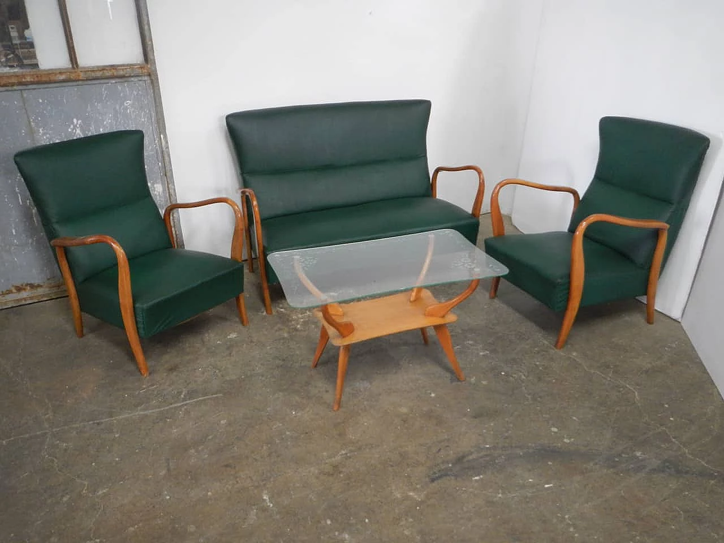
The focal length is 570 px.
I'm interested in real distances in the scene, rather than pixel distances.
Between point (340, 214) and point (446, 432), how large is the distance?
1.52 metres

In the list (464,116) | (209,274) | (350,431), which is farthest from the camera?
(464,116)

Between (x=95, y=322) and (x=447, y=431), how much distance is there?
6.31 feet

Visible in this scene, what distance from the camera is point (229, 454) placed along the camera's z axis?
2.16 m

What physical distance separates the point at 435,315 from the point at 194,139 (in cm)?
184

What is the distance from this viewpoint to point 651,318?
9.86 feet

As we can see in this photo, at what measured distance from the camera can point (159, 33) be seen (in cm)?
304

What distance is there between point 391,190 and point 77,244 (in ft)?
5.96

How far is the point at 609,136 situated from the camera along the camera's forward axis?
3111 mm

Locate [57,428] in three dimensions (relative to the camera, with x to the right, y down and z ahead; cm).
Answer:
(-121, 63, 228)

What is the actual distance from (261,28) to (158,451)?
7.73 feet

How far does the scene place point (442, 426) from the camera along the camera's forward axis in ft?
7.53

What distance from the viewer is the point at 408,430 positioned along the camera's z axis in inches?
89.7

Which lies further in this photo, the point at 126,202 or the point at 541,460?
the point at 126,202

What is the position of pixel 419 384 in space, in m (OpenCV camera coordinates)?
(0.25, 0.50, 2.54)

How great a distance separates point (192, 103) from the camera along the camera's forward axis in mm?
3266

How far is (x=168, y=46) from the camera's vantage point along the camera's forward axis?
309 cm

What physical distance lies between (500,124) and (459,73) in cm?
54

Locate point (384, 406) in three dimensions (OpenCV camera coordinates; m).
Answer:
(0.09, 0.57, 2.41)

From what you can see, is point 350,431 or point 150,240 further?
point 150,240

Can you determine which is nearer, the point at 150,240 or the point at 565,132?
the point at 150,240

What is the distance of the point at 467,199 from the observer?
14.5 feet

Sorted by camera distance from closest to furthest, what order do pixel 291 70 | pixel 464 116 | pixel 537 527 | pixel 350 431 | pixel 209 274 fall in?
1. pixel 537 527
2. pixel 350 431
3. pixel 209 274
4. pixel 291 70
5. pixel 464 116
